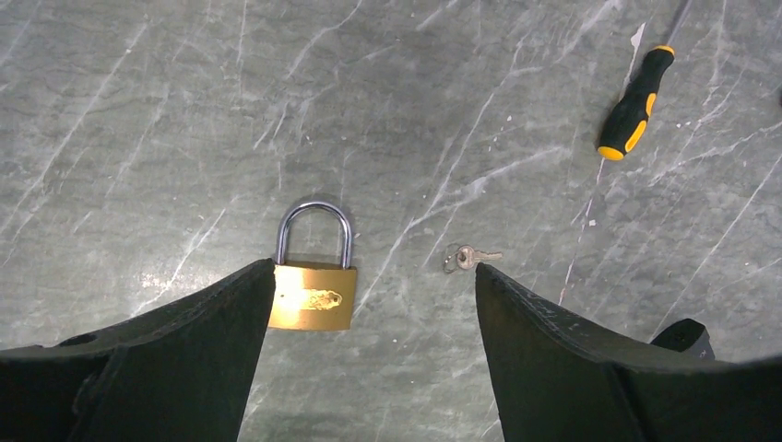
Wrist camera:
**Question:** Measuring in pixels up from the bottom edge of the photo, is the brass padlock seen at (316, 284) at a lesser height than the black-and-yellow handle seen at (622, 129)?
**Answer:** yes

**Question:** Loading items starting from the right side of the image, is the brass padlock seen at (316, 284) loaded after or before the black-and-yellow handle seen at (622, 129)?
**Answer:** after

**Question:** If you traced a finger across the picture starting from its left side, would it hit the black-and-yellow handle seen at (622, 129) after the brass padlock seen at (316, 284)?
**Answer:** yes

